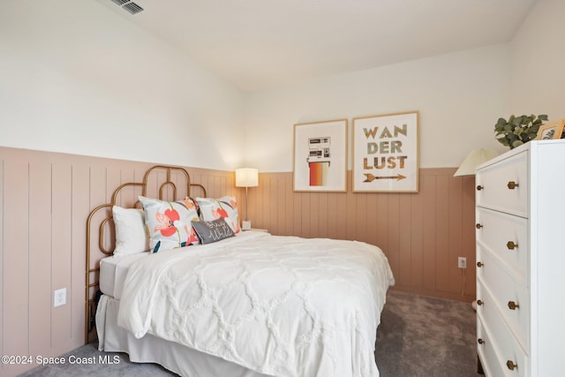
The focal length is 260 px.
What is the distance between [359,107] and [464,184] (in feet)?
4.79

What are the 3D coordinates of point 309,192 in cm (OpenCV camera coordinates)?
(36, 6, 351)

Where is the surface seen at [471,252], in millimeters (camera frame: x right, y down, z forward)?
(2002, 681, 2744)

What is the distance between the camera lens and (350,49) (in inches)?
109

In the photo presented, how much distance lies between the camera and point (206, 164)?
3221 mm

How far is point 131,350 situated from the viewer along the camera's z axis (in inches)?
67.8

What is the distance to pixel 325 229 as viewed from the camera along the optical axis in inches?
134

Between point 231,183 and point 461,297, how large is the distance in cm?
304

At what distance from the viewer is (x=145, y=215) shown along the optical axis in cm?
208

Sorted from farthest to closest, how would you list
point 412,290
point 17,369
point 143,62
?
1. point 412,290
2. point 143,62
3. point 17,369

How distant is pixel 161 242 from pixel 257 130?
2.33 m

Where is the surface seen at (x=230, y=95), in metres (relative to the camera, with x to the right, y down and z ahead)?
(-0.73, -1.32, 3.68)

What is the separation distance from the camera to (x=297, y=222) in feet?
11.7

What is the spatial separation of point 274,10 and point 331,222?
2381 mm

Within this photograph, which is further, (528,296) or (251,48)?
(251,48)

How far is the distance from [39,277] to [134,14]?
7.09 feet

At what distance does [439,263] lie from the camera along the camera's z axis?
287 cm

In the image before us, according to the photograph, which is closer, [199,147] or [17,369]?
[17,369]

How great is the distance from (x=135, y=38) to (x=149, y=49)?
5.8 inches

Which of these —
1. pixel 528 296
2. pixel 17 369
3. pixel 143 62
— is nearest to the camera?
pixel 528 296

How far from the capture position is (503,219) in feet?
3.96

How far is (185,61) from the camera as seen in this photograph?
2898 millimetres

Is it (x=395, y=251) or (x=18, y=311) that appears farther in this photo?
(x=395, y=251)
